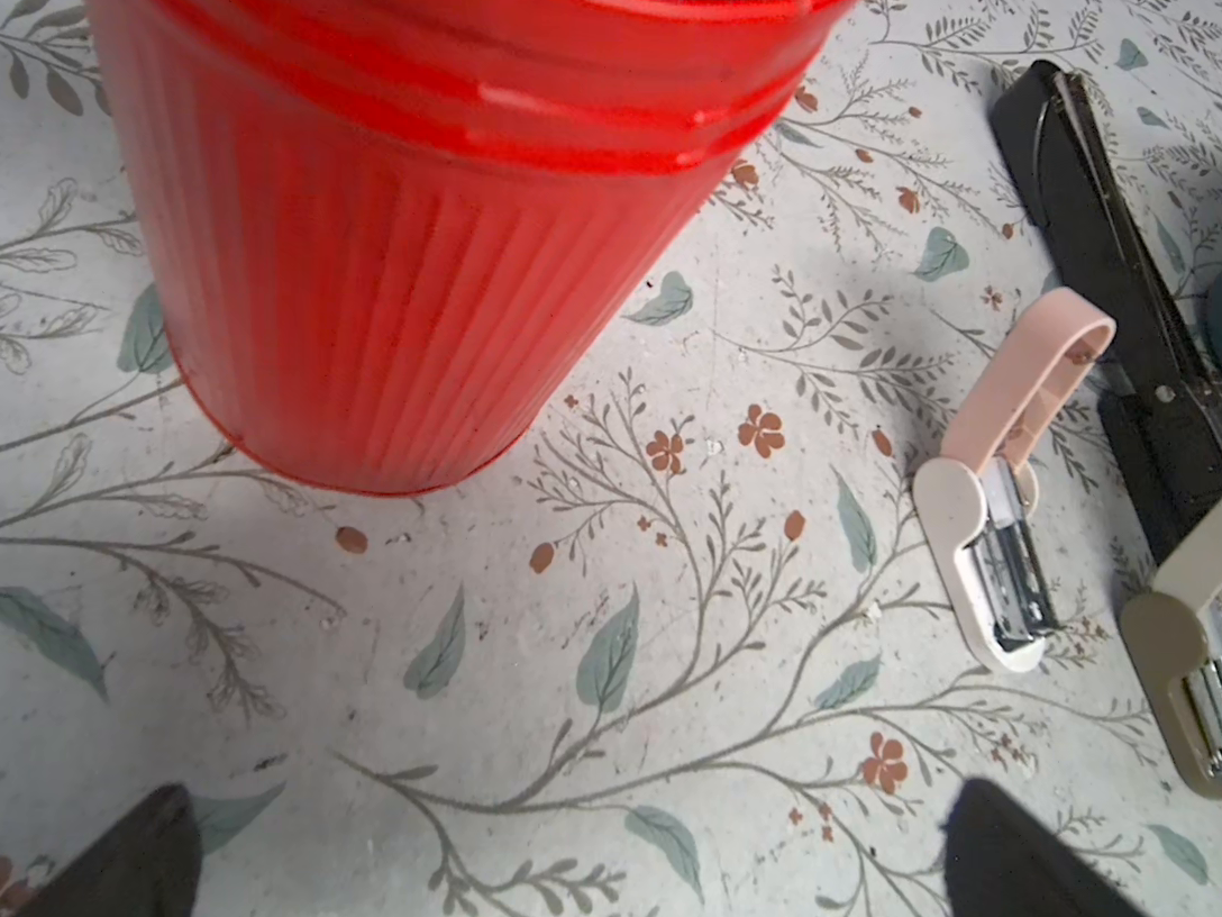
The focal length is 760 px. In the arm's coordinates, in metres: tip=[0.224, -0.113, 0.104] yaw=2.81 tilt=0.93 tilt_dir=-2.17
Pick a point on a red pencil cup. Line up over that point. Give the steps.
Red pencil cup: pixel (430, 136)
Spot straight below the gripper: (427, 795)
Gap right in the image ≈ -0.027 m
Gap up in the image ≈ 0.058 m
Image right, in the arm's axes = (cos(yaw), sin(yaw)) = (cos(2.81), sin(2.81)) = (-0.946, 0.326)
Image up, in the arm's axes = (-sin(yaw), cos(yaw)) = (-0.326, -0.946)
Move = gap right · image right + gap up · image up = -0.027 · (-0.946, 0.326) + 0.058 · (-0.326, -0.946) = (0.007, -0.064) m
Goal = tip + move = (0.224, -0.113) + (0.007, -0.064) = (0.231, -0.177) m
Length of the move = √(0.007² + (-0.064)²) = 0.064 m
Lined up already (within 0.02 m)? 0.064 ≥ 0.02, so no
